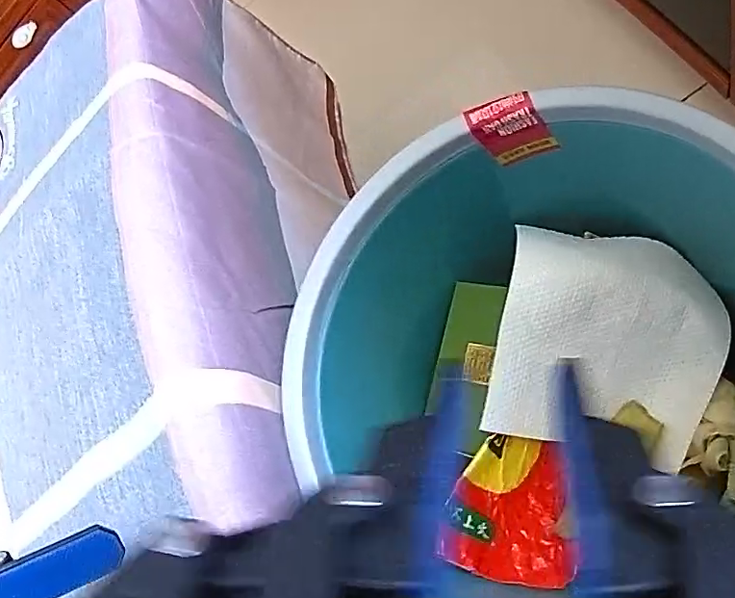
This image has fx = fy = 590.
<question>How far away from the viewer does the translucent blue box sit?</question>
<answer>no translucent blue box in this image</answer>
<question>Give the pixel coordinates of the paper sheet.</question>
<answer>column 614, row 313</answer>
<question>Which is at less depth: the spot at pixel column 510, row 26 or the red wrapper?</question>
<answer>the red wrapper</answer>
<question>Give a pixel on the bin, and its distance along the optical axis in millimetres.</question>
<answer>column 324, row 305, 270 mm</answer>
